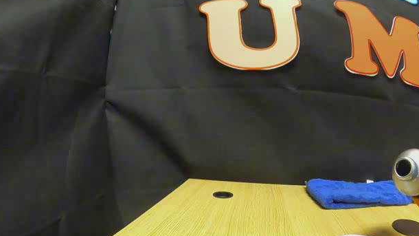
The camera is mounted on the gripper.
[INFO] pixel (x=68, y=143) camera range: 0.52 m.
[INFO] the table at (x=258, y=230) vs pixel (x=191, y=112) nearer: The table at (x=258, y=230).
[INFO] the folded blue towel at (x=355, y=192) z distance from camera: 0.44 m.
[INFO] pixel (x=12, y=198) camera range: 0.31 m.
